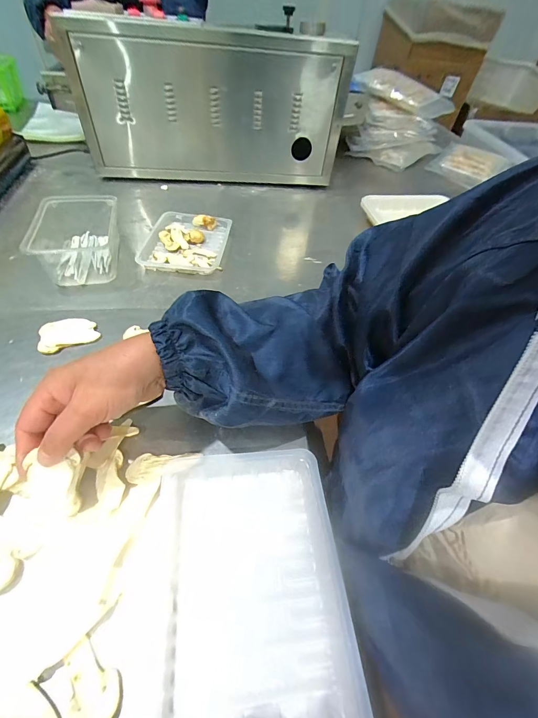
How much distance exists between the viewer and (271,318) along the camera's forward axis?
29.6cm

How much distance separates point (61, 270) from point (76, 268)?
2.3 cm

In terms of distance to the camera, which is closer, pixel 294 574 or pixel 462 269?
pixel 462 269

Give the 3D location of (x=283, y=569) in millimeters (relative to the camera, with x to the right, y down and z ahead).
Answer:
(13, 178, 271)

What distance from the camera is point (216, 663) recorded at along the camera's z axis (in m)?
0.23

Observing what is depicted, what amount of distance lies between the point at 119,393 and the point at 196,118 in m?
0.67

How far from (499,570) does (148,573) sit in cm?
24.6

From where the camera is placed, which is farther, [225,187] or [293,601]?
[225,187]

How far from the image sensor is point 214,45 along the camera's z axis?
57.9cm

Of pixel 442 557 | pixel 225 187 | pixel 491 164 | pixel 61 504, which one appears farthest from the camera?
pixel 491 164

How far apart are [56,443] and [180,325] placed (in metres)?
0.13

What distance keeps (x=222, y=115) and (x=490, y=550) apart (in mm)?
809

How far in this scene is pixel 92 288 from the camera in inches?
19.27

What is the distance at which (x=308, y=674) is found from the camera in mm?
231

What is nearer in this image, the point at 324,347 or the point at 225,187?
the point at 324,347

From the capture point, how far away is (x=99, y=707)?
211 millimetres

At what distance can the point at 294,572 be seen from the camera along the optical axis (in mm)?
270

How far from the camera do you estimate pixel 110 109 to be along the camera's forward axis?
24.91 inches

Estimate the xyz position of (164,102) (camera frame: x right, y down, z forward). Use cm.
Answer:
(-20.7, -50.7, 63.4)

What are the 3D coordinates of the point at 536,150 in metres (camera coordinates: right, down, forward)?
(1.030, -0.802, 1.232)

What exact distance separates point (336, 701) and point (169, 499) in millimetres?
190

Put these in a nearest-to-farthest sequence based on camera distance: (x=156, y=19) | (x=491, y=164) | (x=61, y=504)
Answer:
(x=61, y=504)
(x=156, y=19)
(x=491, y=164)

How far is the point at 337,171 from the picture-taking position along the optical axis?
87.4cm
